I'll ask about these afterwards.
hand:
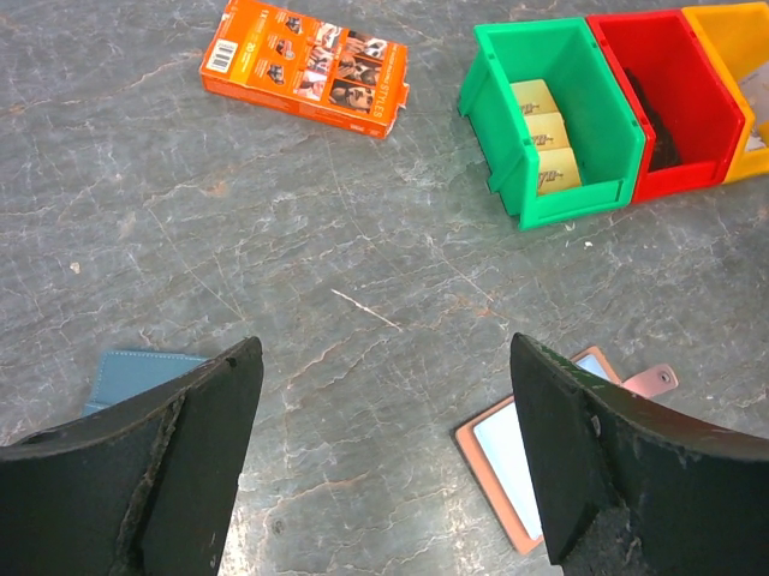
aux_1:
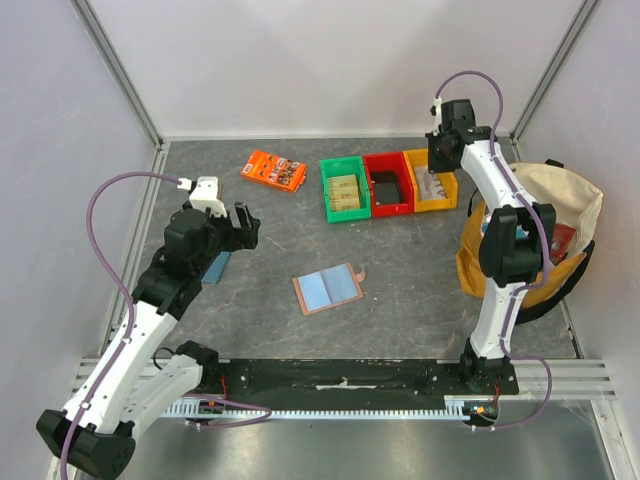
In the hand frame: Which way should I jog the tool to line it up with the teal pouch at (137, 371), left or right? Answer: left
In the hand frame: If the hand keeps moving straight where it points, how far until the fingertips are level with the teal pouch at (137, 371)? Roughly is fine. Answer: about 9 centimetres
